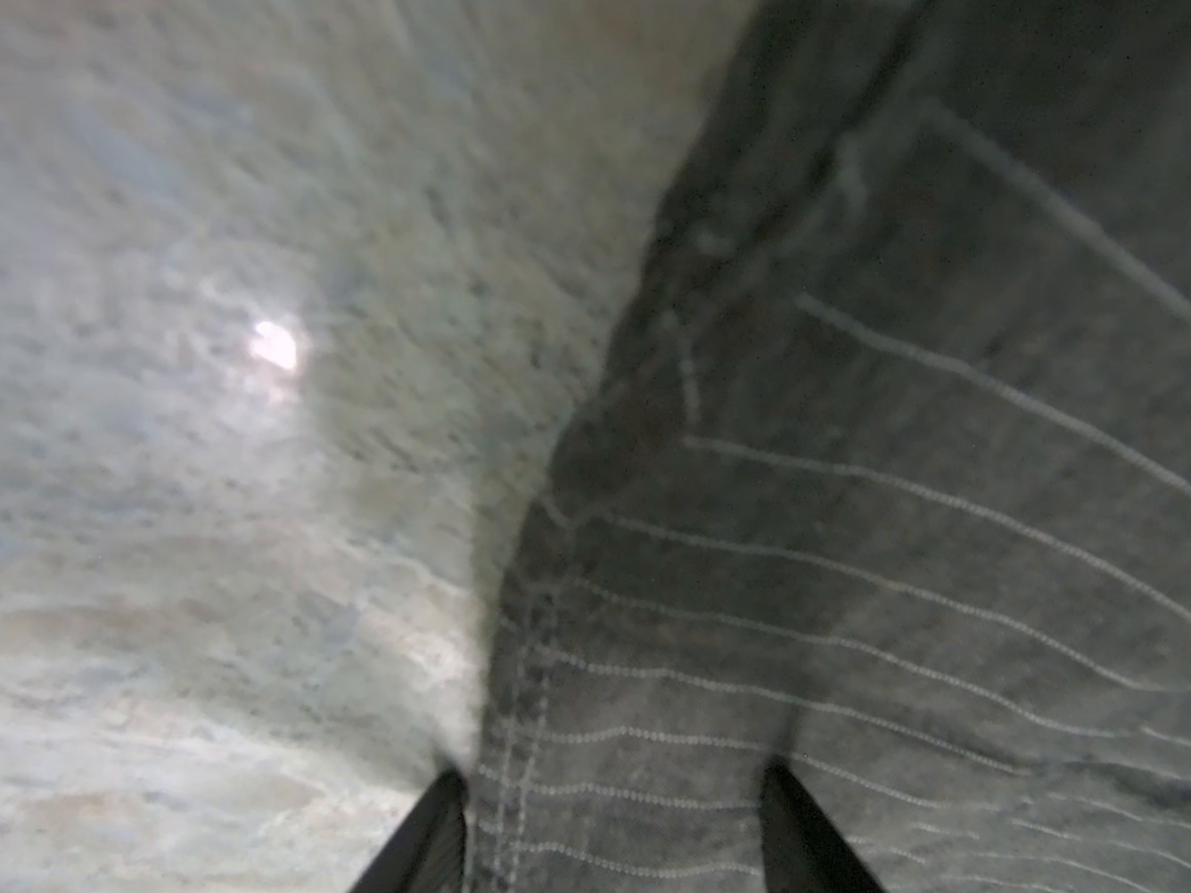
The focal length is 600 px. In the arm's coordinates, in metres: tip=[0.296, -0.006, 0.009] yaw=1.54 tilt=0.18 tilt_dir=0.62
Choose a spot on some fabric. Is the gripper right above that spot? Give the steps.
Fabric: pixel (1187, 656)
Where the gripper would land: (607, 791)
Gap right in the image ≈ 0.084 m
Gap up in the image ≈ 0.024 m
Image right, in the arm's axes = (cos(yaw), sin(yaw)) = (cos(1.54), sin(1.54)) = (0.031, 1.000)
Image up, in the arm's axes = (-sin(yaw), cos(yaw)) = (-1.000, 0.031)
Move = gap right × image right + gap up × image up = 0.084 × (0.031, 1.000) + 0.024 × (-1.000, 0.031) = (-0.021, 0.085) m
Goal = tip + move = (0.296, -0.006) + (-0.021, 0.085) = (0.275, 0.079) m
Length of the move = √((-0.021)² + 0.085²) = 0.088 m
Lined up (within 0.02 m)? 0.088 ≥ 0.02, so no
